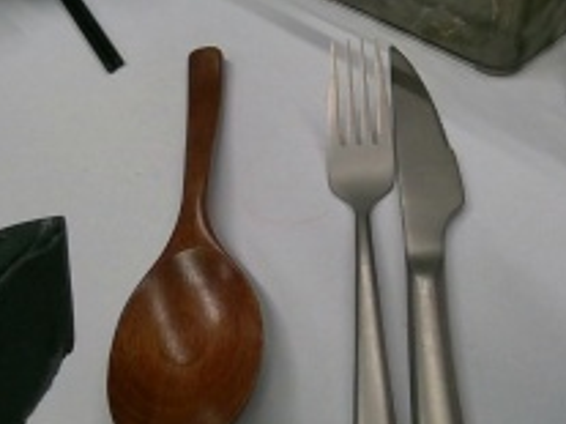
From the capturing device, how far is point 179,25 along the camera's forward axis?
292 millimetres

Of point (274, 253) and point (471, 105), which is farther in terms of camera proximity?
point (471, 105)

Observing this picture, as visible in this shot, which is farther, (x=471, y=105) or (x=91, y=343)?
(x=471, y=105)

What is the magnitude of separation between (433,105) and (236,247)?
0.309 ft

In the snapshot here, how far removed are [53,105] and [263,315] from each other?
0.15 m

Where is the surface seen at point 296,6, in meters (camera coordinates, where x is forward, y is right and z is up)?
(0.290, 0.007, 0.101)

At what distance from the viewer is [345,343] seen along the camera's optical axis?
0.17 meters

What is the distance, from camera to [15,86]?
27.7 cm

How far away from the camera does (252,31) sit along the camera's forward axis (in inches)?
11.02

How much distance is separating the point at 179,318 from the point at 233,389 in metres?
0.03

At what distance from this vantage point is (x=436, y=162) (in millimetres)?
204

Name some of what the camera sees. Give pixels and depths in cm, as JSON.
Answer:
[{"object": "steel fork", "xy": [356, 165], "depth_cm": 20.9}, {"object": "steel knife", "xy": [422, 195], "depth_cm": 19.5}, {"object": "brown wooden spoon", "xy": [187, 346], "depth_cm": 15.9}]

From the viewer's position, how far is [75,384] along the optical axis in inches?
6.63

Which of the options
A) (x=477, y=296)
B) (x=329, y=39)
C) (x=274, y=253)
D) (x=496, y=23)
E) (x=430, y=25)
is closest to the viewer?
(x=477, y=296)

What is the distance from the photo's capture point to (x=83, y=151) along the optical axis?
0.24 m

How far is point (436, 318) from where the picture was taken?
16.4 cm

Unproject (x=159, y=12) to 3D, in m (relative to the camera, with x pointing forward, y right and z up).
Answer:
(0.305, -0.064, 0.104)

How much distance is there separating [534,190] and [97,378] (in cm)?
14.6
